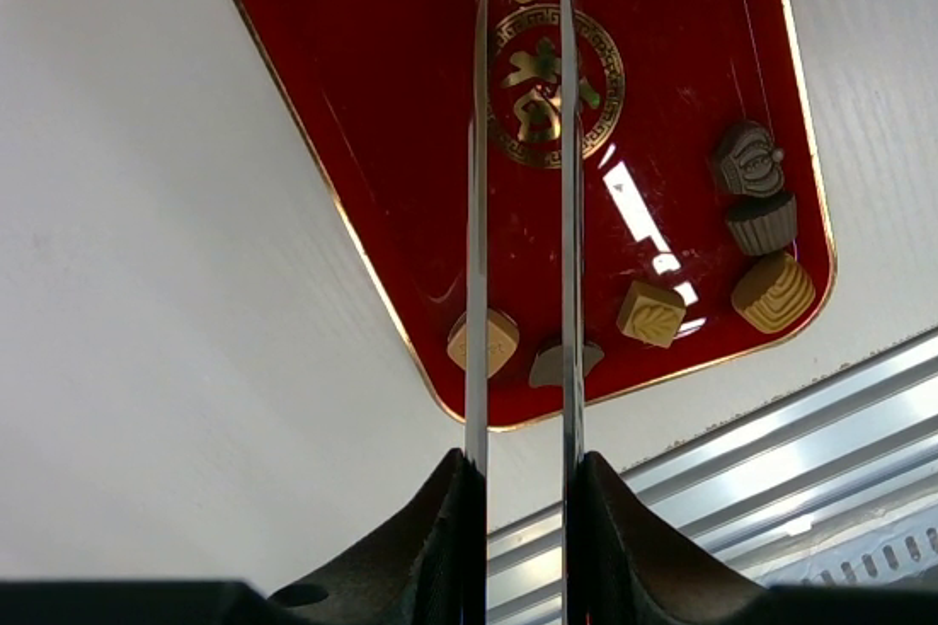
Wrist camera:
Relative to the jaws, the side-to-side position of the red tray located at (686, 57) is 6 cm right.
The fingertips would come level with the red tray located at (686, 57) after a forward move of 16 cm.
